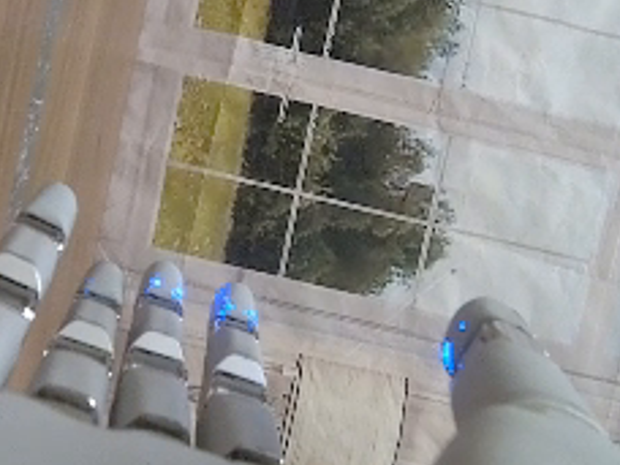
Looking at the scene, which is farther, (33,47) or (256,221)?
(256,221)

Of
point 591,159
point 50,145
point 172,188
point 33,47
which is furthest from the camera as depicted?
point 591,159

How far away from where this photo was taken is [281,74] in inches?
22.86

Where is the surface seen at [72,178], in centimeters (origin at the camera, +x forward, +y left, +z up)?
(39.7, 16.4, 3.4)

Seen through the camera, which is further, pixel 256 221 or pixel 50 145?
pixel 256 221

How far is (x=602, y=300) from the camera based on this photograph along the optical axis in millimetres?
629

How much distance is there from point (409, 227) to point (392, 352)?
111mm

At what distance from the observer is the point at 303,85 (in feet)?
1.92

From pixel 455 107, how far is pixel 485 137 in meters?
0.04

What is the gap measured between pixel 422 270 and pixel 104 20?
1.158 ft

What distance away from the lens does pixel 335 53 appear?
1.933 ft

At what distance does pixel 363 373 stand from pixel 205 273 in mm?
176

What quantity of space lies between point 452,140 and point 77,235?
0.36 meters

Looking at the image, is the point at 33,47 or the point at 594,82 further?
the point at 594,82

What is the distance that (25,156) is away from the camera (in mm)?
295

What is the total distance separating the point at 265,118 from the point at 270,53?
0.183 feet

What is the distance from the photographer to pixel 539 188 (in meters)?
0.62

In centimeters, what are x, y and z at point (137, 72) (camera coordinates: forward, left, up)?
(55.8, 16.3, 13.7)

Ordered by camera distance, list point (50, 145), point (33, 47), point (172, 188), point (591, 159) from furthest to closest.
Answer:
point (591, 159)
point (172, 188)
point (50, 145)
point (33, 47)

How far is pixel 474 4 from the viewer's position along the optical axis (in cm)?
61.0

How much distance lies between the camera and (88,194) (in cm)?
45.6

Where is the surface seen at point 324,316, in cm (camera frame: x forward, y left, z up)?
(58.2, -1.1, -7.5)

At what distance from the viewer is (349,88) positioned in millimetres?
591
